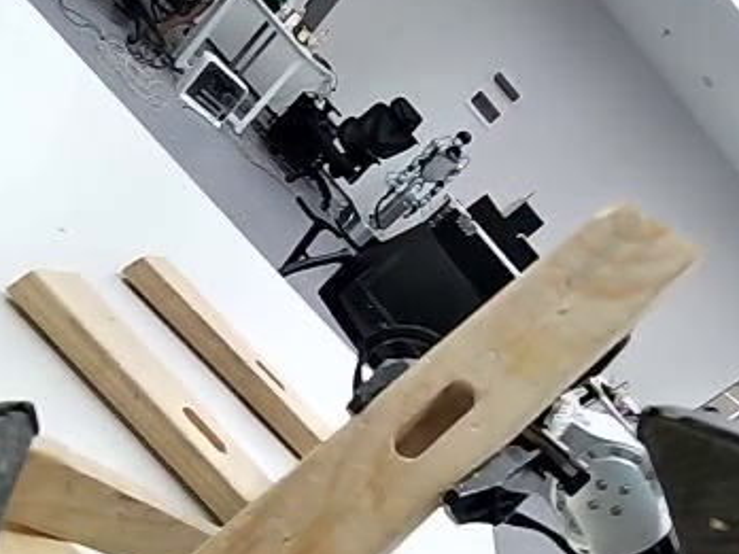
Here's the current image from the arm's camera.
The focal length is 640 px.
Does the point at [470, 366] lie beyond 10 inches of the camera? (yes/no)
No.
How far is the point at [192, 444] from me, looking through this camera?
11.9 inches.
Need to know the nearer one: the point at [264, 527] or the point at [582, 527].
The point at [264, 527].
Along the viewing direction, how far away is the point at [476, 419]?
6.8 inches.
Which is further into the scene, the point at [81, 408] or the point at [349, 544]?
The point at [81, 408].
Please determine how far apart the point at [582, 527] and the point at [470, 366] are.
7.3 inches.
